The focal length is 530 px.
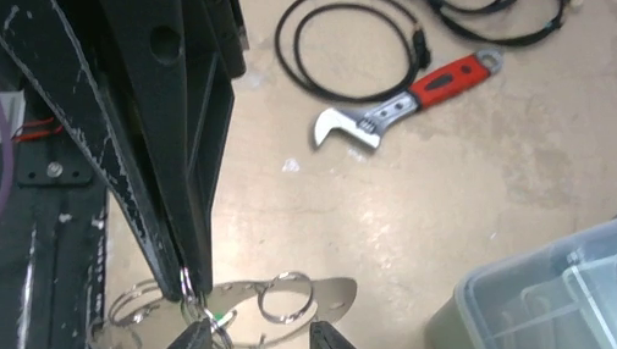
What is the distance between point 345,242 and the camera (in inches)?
20.29

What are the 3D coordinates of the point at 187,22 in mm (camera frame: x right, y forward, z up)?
(-37, 163, 46)

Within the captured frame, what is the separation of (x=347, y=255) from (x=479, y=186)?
0.167m

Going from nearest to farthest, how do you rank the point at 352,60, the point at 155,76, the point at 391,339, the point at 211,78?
1. the point at 155,76
2. the point at 211,78
3. the point at 391,339
4. the point at 352,60

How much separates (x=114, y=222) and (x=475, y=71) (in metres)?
0.428

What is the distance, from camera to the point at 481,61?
641mm

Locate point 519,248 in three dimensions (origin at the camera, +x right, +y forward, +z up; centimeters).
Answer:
(21.1, 54.4, -7.5)

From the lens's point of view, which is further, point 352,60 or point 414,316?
point 352,60

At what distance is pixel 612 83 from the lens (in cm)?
66.9

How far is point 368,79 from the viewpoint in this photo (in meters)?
0.610

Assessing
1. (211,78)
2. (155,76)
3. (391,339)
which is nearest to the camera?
(155,76)

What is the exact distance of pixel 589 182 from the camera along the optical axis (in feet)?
1.955

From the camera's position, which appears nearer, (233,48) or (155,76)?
(155,76)

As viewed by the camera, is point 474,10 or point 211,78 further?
point 474,10

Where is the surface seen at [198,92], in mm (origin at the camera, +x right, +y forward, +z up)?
(-36, 173, 27)

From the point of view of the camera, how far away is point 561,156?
1.985 feet

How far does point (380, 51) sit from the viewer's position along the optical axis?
2.070ft

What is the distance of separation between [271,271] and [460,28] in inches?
14.73

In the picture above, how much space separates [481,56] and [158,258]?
0.567m

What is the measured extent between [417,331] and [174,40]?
41.3cm

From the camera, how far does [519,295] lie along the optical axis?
1.153 ft

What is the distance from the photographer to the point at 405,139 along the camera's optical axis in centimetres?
58.2

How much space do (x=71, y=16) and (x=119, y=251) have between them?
0.378 m
